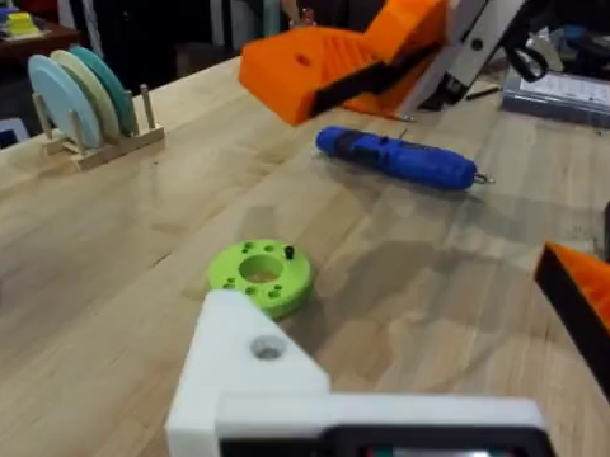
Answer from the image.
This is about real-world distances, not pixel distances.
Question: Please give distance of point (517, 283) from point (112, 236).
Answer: Approximately 16 inches.

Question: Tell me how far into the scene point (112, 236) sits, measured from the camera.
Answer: I'd estimate 18 inches.

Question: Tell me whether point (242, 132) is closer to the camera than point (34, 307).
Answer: No

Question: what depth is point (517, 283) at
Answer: Somewhere near 17 inches.

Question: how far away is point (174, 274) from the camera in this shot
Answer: Depth: 17 inches.

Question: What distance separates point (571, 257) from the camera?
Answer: Its depth is about 7 inches.

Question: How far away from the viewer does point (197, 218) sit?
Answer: 19 inches or so.

